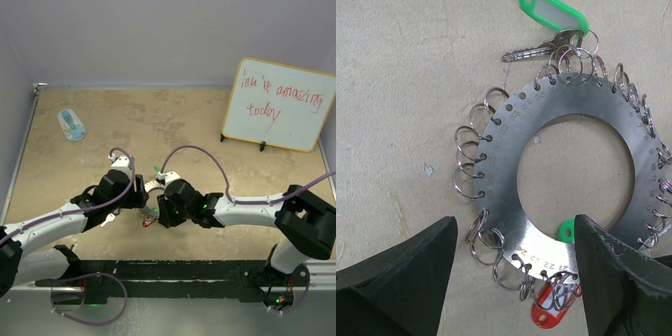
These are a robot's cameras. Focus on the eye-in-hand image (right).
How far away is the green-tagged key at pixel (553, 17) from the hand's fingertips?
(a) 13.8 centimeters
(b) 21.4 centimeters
a
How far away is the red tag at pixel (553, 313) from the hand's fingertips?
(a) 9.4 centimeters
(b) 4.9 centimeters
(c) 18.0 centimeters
a
